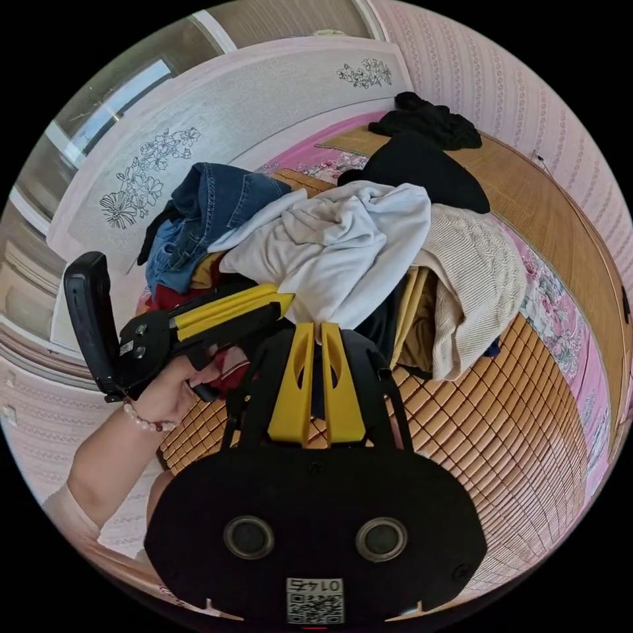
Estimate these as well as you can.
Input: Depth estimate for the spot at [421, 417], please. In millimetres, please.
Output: ~230mm
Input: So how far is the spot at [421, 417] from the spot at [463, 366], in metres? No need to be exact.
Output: ~0.10m
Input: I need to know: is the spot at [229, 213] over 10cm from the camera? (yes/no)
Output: yes
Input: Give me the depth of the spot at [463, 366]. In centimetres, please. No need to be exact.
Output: ~18cm
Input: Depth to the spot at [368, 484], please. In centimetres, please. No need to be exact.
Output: ~4cm
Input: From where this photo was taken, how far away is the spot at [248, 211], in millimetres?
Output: ~324mm
